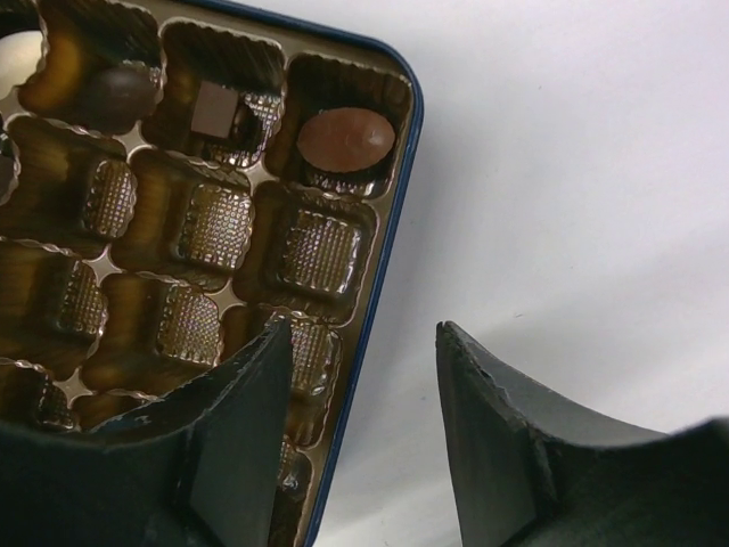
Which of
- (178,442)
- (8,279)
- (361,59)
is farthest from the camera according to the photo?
(8,279)

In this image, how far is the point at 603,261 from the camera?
0.693 feet

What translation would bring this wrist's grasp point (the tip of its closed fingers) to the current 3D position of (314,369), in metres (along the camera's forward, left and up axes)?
(0.059, 0.020, -0.023)

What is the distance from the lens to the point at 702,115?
0.21 m

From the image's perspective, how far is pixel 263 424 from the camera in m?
0.10

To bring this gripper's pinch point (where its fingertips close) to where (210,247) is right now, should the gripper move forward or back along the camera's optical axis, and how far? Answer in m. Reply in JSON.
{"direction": "forward", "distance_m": 0.057}

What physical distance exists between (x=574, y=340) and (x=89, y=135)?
0.676 feet

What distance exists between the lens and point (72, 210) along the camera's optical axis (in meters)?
0.20

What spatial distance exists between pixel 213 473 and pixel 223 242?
0.479ft

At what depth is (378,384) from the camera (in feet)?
0.70

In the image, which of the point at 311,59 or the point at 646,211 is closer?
the point at 311,59

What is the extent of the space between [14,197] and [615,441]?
0.637ft

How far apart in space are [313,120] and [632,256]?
0.480 feet

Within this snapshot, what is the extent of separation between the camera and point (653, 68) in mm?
208

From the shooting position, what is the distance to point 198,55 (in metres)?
0.17

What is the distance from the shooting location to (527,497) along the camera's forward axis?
63mm

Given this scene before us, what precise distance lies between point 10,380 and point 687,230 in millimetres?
287

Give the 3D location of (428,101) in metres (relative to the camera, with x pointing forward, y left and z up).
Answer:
(0.210, -0.028, 0.073)

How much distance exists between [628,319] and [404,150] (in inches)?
5.14

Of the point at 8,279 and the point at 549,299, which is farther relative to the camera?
the point at 549,299

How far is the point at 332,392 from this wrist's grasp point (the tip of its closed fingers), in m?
0.03

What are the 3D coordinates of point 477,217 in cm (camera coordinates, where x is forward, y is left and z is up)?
(21.1, -4.9, 2.4)

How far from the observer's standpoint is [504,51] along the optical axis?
209 millimetres

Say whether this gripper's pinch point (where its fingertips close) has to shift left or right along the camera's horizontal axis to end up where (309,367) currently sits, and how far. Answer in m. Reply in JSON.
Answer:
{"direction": "left", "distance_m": 0.023}

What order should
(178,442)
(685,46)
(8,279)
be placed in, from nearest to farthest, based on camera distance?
1. (178,442)
2. (8,279)
3. (685,46)

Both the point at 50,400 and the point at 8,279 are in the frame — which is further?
the point at 50,400

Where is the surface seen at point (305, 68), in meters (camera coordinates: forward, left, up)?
(0.163, 0.019, 0.068)
